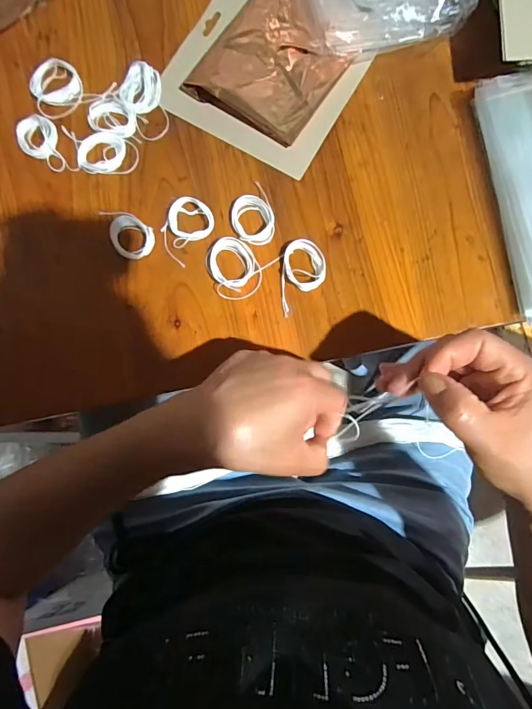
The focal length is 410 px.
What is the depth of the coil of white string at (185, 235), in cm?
35.3
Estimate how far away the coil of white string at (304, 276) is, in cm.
34.6
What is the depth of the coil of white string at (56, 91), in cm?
37.4
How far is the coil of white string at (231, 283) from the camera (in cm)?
34.7
